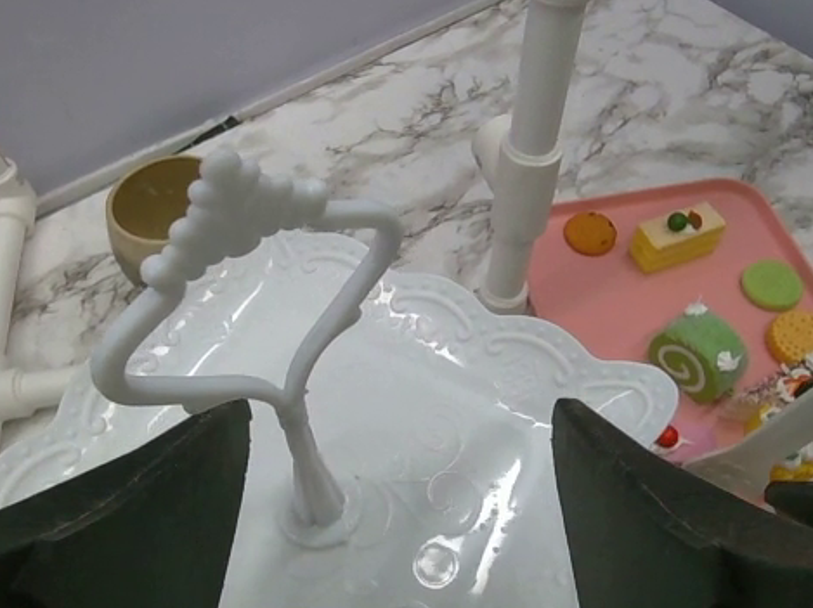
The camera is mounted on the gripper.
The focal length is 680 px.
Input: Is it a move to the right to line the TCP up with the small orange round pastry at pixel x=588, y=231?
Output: Yes.
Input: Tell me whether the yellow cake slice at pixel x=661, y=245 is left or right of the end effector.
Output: right
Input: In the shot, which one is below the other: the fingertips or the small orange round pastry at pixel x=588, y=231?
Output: The fingertips.
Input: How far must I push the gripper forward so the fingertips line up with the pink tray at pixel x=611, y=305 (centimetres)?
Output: 26.1
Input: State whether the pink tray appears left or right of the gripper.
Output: right
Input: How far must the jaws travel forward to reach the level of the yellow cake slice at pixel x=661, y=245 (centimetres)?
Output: 28.9
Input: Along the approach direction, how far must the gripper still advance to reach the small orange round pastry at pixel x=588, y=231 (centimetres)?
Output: 33.0
